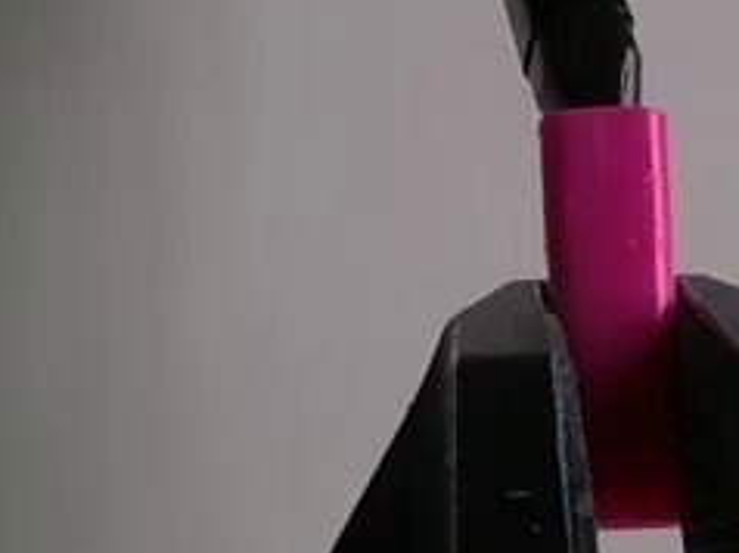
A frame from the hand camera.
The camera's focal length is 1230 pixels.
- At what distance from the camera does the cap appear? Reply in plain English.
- The cap sits about 92 millimeters away.
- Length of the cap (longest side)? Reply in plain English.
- I'd put the cap at 32 millimeters.
